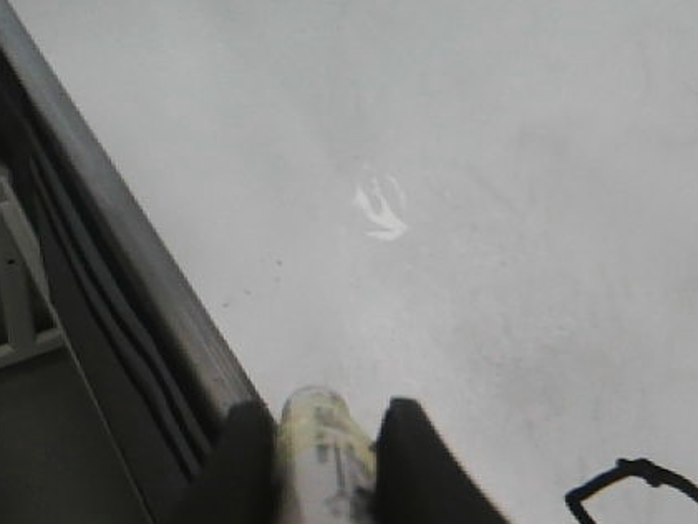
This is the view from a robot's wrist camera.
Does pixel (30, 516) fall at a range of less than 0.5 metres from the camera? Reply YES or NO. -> NO
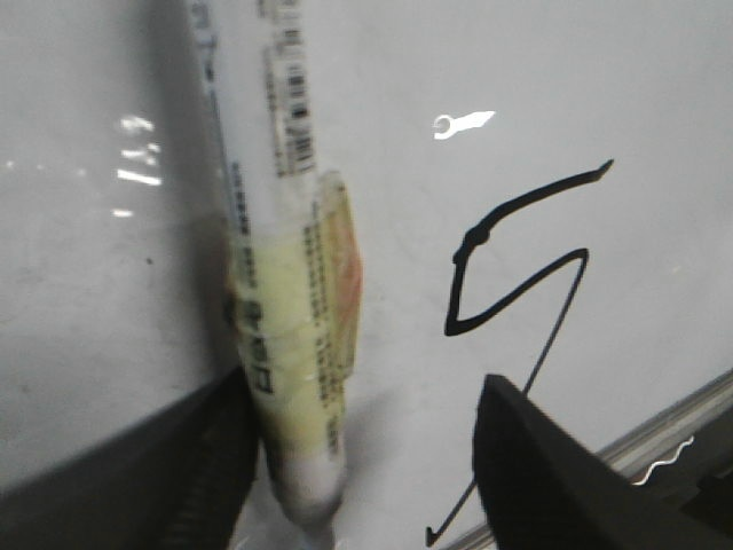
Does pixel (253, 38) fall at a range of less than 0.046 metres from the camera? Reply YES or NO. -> NO
